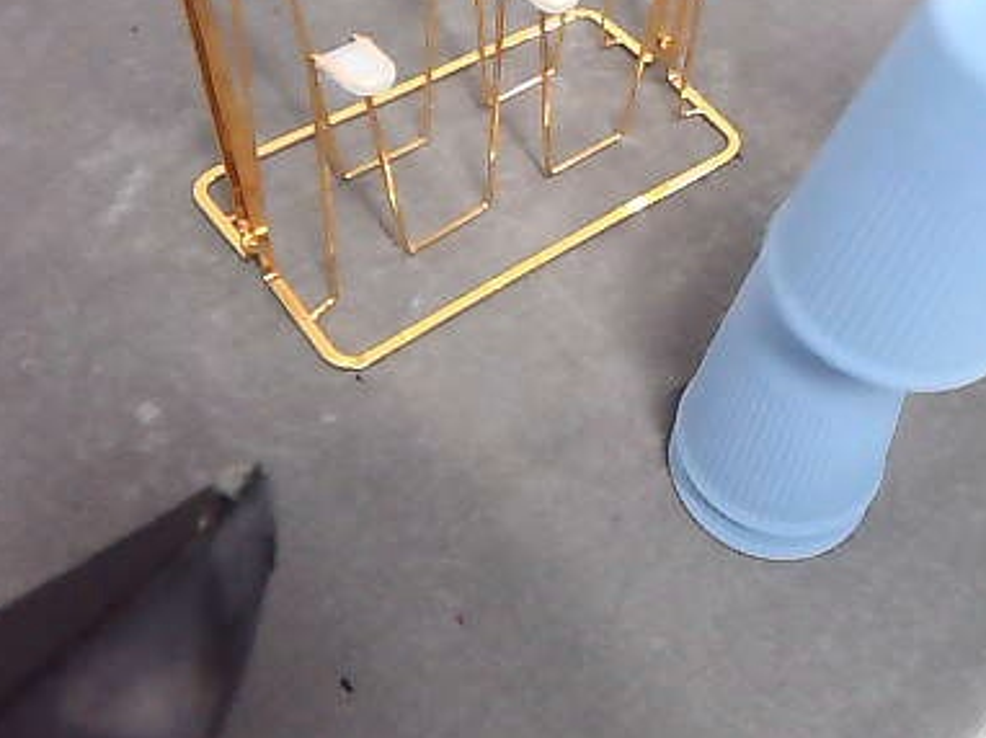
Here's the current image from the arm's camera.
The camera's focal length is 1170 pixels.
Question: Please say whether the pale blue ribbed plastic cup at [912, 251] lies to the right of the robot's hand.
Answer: Yes.

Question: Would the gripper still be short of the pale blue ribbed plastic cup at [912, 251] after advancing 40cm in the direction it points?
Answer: No.

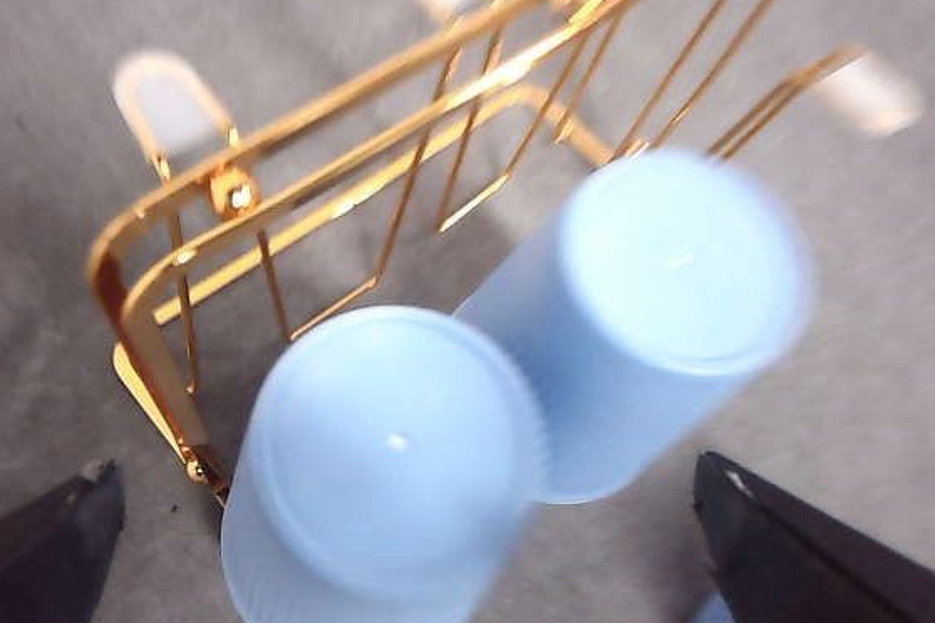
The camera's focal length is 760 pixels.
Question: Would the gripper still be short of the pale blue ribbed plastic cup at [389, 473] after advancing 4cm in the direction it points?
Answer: No.

